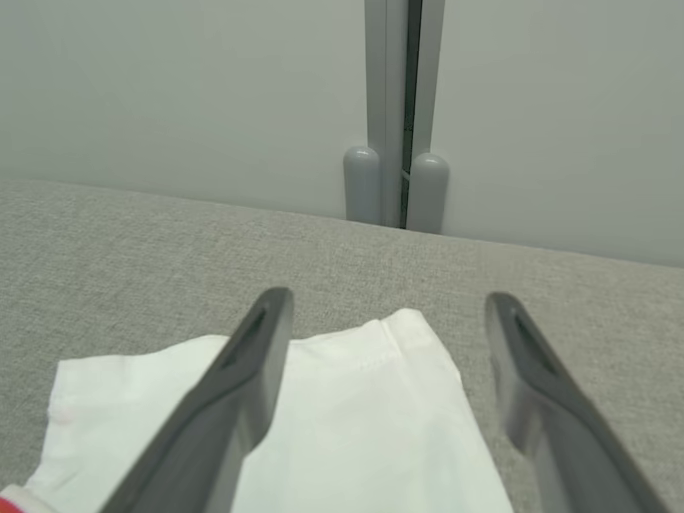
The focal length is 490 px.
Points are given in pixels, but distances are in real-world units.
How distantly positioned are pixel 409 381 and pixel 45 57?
556mm

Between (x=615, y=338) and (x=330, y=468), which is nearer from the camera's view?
(x=330, y=468)

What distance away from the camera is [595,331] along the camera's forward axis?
0.184m

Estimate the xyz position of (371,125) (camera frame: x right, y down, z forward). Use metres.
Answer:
(0.030, -0.130, 0.491)

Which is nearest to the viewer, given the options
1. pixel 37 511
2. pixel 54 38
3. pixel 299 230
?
pixel 37 511

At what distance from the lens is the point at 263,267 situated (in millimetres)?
219

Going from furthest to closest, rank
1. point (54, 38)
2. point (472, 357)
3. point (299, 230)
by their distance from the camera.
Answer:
point (54, 38) → point (299, 230) → point (472, 357)

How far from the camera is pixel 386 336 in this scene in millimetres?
177

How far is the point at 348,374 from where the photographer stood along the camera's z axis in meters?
0.166

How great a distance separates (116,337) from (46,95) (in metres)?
0.500

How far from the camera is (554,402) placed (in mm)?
74

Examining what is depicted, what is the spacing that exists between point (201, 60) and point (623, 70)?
0.383 metres

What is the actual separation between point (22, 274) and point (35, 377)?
6.3 centimetres

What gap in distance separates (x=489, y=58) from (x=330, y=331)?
0.334 metres

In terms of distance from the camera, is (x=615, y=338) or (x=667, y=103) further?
(x=667, y=103)

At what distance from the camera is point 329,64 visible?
45.9 centimetres

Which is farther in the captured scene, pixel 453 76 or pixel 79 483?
pixel 453 76

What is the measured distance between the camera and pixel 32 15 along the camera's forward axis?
0.508 meters

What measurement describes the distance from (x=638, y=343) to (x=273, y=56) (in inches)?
15.89

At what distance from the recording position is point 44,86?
1.851 feet

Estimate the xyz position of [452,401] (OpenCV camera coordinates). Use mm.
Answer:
(37, 48, 158)

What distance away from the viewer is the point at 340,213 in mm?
569

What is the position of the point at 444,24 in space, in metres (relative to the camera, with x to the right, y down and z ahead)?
(0.087, -0.195, 0.412)
